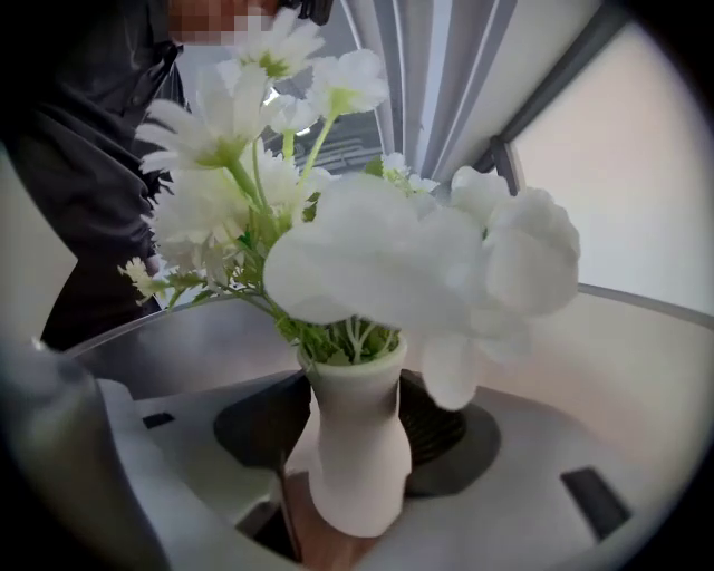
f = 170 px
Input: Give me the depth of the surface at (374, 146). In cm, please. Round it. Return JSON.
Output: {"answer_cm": 222}
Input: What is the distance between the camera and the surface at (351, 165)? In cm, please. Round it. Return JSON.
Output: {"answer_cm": 256}
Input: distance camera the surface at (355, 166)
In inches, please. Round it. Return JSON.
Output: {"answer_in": 102}
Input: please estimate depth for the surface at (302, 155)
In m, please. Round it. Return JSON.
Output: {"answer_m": 2.26}
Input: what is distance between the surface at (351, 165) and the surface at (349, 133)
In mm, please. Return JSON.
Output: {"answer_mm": 550}
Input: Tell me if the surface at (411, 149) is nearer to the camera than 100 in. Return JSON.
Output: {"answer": true}
